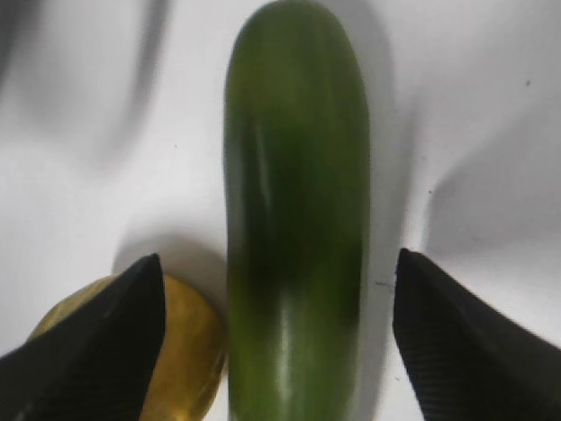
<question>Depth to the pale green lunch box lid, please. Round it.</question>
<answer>I can't see the pale green lunch box lid here.</answer>
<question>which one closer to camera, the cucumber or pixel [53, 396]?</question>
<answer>Pixel [53, 396]</answer>
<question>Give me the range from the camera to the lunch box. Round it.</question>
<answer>I can't find the lunch box in this picture.</answer>
